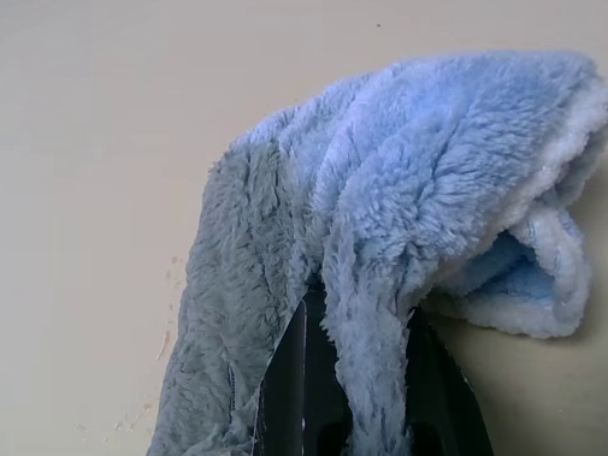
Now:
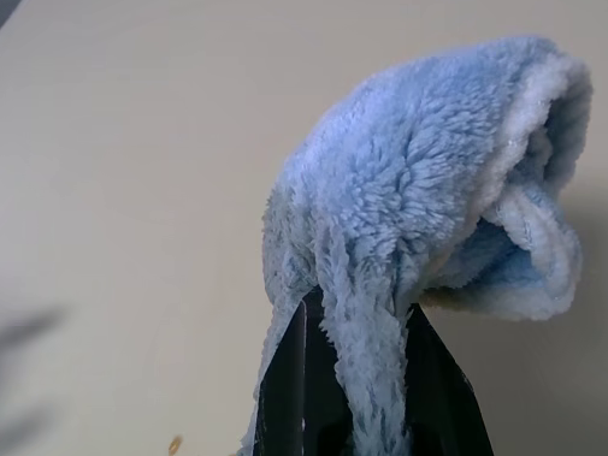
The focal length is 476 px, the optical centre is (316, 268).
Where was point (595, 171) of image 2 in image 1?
out of view
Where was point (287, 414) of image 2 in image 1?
on the gripper
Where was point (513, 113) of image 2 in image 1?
moved
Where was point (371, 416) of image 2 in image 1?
moved
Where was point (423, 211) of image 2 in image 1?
moved
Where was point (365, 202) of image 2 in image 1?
moved
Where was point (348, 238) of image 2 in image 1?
moved
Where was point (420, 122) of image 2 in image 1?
moved
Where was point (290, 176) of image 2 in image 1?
moved
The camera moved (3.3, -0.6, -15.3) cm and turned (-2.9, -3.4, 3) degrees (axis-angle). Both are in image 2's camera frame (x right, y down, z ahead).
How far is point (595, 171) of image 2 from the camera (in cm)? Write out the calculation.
Same point in image 1: out of view, so can't triangulate
Depth ≈ 21.7 cm
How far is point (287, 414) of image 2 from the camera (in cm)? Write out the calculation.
Same point in image 1: it moves with the camera, so can't triangulate
Depth ≈ 8.0 cm
